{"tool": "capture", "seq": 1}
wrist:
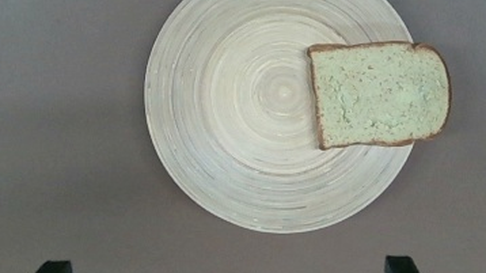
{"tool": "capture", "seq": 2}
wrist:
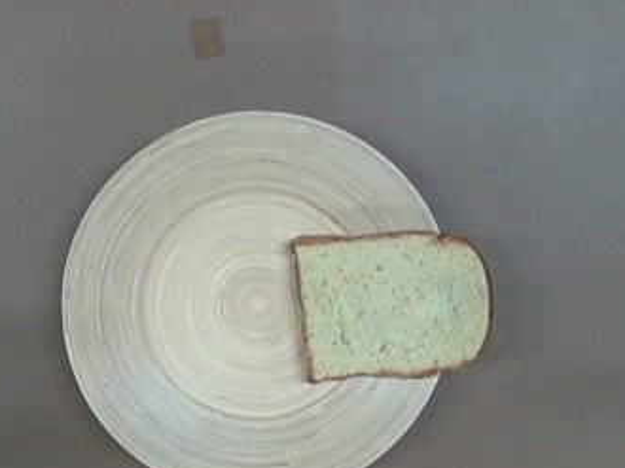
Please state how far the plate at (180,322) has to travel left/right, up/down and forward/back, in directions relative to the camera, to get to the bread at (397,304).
right: 16.4 centimeters; up: 1.6 centimeters; back: 4.7 centimeters
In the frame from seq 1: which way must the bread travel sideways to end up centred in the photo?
left
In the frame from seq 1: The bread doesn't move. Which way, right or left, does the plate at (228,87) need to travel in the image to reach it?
right
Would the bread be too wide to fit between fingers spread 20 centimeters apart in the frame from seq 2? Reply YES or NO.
NO
